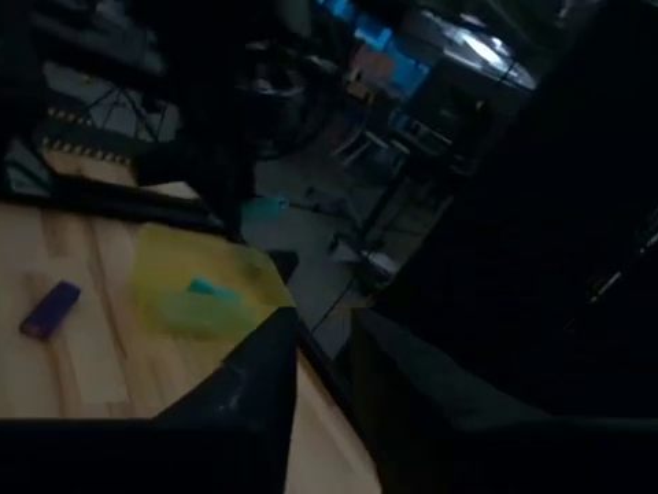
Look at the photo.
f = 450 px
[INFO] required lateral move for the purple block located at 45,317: Left
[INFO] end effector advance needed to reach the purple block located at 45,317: 10.7 inches
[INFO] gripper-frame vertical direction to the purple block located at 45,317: Down
